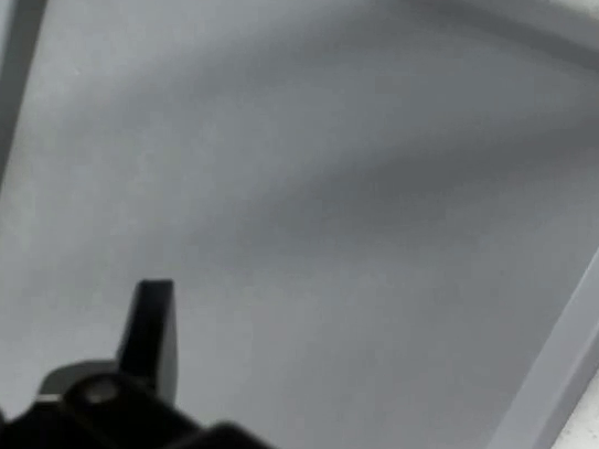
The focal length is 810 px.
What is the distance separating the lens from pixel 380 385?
401mm

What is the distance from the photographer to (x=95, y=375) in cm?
11.5

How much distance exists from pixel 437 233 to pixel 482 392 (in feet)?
0.30

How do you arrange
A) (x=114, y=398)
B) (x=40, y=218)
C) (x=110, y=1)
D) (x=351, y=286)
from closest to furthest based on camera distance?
(x=114, y=398) → (x=110, y=1) → (x=40, y=218) → (x=351, y=286)

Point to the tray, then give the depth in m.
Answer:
(323, 160), 0.352 m

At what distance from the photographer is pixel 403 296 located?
0.38 m

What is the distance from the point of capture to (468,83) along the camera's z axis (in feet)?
1.13

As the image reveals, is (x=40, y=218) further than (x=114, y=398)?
Yes

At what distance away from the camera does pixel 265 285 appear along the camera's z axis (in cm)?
37.3

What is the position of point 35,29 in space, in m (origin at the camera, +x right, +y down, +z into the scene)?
(-0.107, -0.079, 0.318)

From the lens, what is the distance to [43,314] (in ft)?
1.21

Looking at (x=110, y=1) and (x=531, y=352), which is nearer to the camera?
(x=110, y=1)

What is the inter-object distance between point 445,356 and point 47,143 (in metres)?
0.21

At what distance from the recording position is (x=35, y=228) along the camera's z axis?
1.156 ft

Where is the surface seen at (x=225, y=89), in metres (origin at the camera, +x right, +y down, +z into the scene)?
(-0.031, -0.057, 0.336)

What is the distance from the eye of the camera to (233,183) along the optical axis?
353 mm

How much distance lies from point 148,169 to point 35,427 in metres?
0.24

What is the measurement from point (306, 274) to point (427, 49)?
11.4 cm
